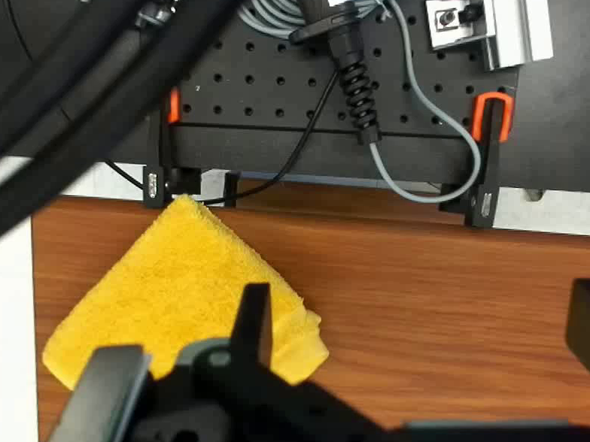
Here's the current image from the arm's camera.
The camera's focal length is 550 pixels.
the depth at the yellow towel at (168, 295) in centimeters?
~43 centimeters
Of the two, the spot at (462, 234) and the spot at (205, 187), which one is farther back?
The spot at (205, 187)
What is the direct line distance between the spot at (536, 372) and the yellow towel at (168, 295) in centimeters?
~29 centimeters
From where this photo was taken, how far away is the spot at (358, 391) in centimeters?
~44 centimeters
